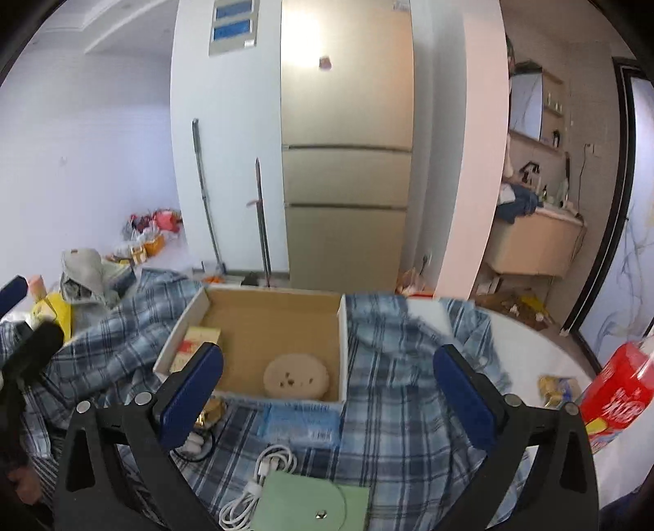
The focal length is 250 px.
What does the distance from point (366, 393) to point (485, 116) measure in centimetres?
116.7

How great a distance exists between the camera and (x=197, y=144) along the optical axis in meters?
1.322

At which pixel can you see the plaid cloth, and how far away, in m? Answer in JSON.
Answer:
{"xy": [393, 409], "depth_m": 0.260}

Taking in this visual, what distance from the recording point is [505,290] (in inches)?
65.30

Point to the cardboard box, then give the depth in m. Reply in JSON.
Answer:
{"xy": [262, 402], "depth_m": 0.242}

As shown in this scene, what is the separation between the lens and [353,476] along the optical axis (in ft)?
0.623

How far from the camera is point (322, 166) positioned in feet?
3.025

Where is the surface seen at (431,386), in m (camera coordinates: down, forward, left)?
(0.146, 0.279, -0.137)

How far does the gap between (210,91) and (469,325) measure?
5.699 ft

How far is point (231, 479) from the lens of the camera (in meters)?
0.178

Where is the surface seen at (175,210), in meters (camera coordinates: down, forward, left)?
(-0.800, 2.764, 1.932)

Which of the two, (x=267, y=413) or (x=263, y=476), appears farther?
(x=267, y=413)

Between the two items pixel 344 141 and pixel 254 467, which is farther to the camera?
pixel 344 141

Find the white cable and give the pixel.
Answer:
(262, 478)

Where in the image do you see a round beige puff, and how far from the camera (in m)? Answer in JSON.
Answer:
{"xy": [296, 376], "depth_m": 0.286}

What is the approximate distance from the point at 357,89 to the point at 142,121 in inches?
112.22

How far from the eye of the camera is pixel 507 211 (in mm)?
974

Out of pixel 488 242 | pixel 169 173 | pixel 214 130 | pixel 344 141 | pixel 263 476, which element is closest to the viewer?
pixel 263 476

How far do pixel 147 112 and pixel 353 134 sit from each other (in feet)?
9.562

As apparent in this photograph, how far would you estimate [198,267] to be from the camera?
183.7 centimetres

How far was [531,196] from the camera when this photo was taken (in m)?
0.892
